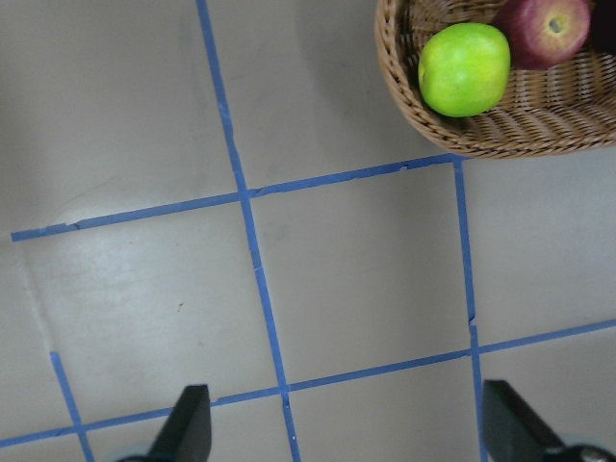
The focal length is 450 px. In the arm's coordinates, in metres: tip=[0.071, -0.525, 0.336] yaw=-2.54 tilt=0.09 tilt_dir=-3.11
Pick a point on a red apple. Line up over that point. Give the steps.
Red apple: pixel (546, 31)
Spot straight below the gripper: (299, 235)
Offset right in the image ≈ 0.220 m
Offset up in the image ≈ 0.191 m
Image right, in the arm's axes = (cos(yaw), sin(yaw)) = (cos(-2.54), sin(-2.54)) = (-0.824, -0.566)
Image up, in the arm's axes = (-sin(yaw), cos(yaw)) = (0.566, -0.824)
Move = offset right × image right + offset up × image up = 0.220 × (-0.824, -0.566) + 0.191 × (0.566, -0.824) = (-0.073, -0.282) m
Goal = tip + move = (0.071, -0.525) + (-0.073, -0.282) = (-0.002, -0.807) m
Length of the move = √((-0.073)² + (-0.282)²) = 0.291 m
Lined up before the move (within 0.02 m)? 0.291 ≥ 0.02, so no
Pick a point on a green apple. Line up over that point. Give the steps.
Green apple: pixel (465, 60)
Spot straight below the gripper: (299, 235)
Offset right in the image ≈ 0.143 m
Offset up in the image ≈ 0.165 m
Image right, in the arm's axes = (cos(yaw), sin(yaw)) = (cos(-2.54), sin(-2.54)) = (-0.824, -0.566)
Image up, in the arm's axes = (-sin(yaw), cos(yaw)) = (0.566, -0.824)
Move = offset right × image right + offset up × image up = 0.143 × (-0.824, -0.566) + 0.165 × (0.566, -0.824) = (-0.024, -0.217) m
Goal = tip + move = (0.071, -0.525) + (-0.024, -0.217) = (0.047, -0.742) m
Length of the move = √((-0.024)² + (-0.217)²) = 0.218 m
Lined up before the move (within 0.02 m)? 0.218 ≥ 0.02, so no
